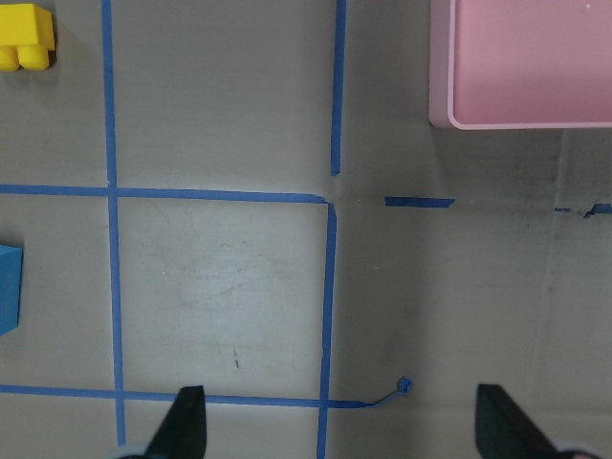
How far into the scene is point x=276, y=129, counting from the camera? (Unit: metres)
The depth is 0.467 m.
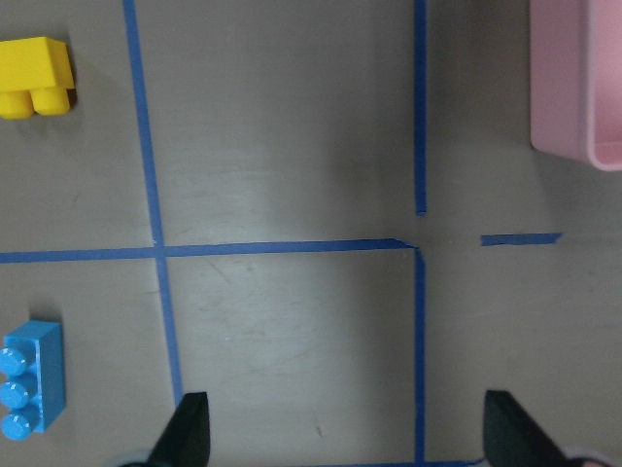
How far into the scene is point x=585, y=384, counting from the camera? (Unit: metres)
The depth is 0.450 m.
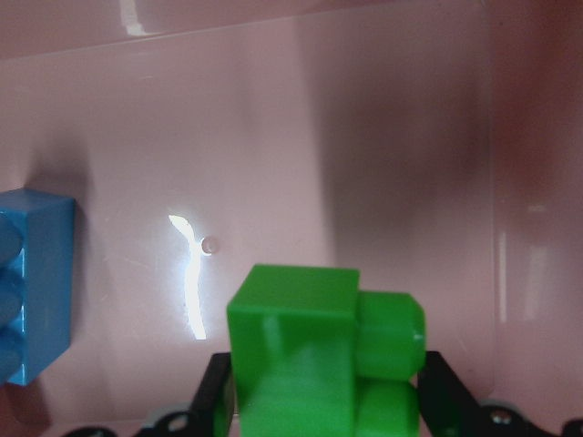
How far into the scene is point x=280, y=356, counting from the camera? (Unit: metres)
The depth is 0.135 m.
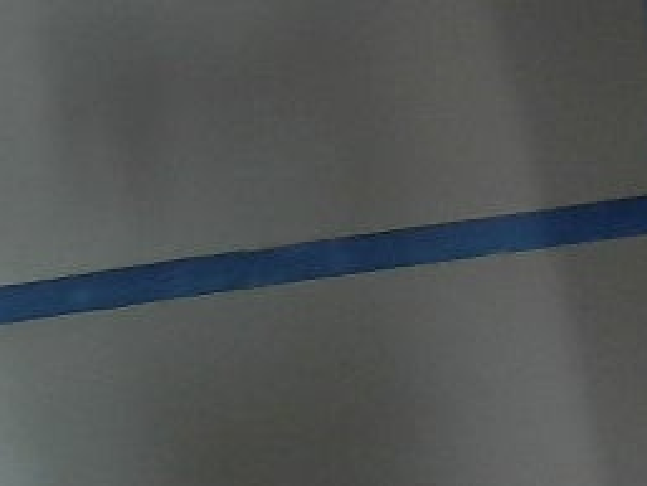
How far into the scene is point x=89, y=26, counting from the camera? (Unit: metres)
The depth is 0.295 m.
